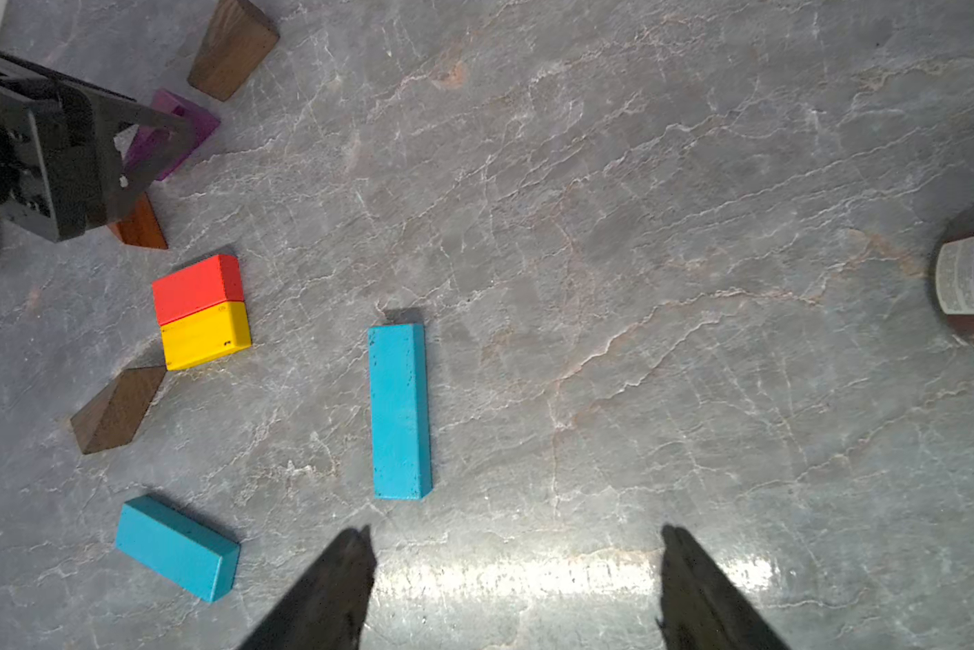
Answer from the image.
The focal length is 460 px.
The yellow block is positioned to the gripper's left.
In the pointing direction, the distance still to close between the jaws and the teal bar at (167, 541) is 140 millimeters.
The horizontal offset in the image from the tool tip to the teal bar at (167, 541) is 221 millimeters left.
The yellow block lies ahead of the gripper tips, along the gripper axis, by 193 millimeters.
